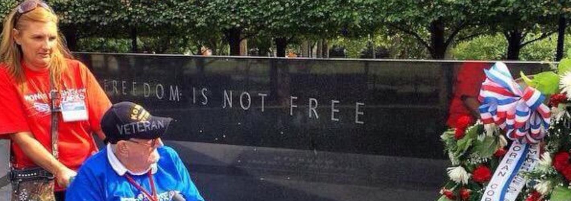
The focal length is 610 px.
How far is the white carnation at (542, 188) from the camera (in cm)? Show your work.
Edge pixels: (533, 187), (551, 187)
Actual span ≈ 7.5 cm
Apparent span = 551 - 533 = 18 px
Distance = focal length × actual span / apparent span = 610 × 7.5 / 18 = 254.2 cm
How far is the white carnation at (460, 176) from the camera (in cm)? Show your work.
Edge pixels: (447, 174), (471, 174)
Actual span ≈ 11.7 cm
Apparent span = 471 - 447 = 24 px
Distance = focal length × actual span / apparent span = 610 × 11.7 / 24 = 297.4 cm
